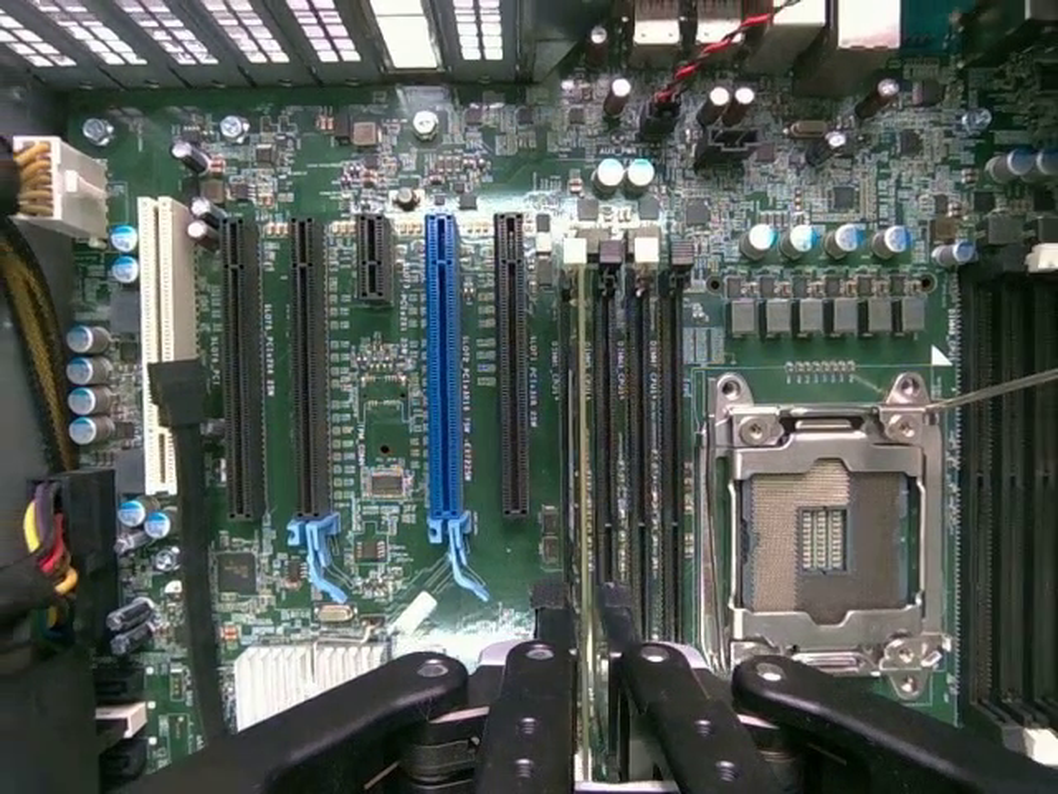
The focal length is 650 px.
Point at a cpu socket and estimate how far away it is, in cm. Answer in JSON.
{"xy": [820, 540], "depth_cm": 20.2}
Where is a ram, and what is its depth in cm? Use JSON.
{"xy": [579, 430], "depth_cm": 19.8}
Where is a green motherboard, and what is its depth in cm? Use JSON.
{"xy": [395, 447], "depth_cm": 20.1}
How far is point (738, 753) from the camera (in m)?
0.078
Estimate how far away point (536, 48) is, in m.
0.189
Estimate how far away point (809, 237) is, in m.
0.193
